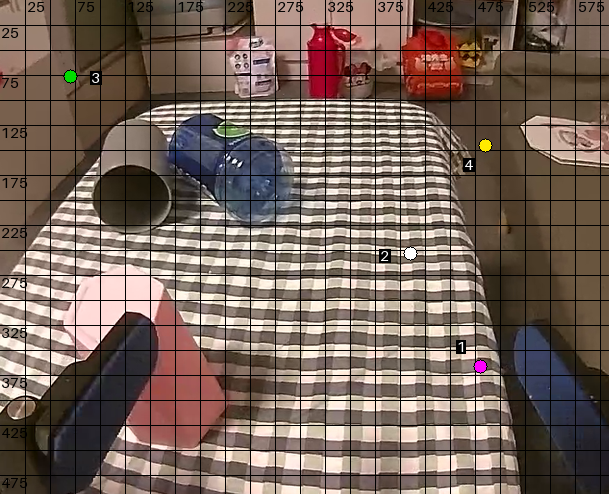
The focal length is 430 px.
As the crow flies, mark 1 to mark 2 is 10.8 centimetres.
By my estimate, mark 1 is 24.3 centimetres from the camera.
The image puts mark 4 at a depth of 136.8 centimetres.
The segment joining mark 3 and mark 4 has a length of 157.6 centimetres.
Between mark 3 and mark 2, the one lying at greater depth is mark 3.
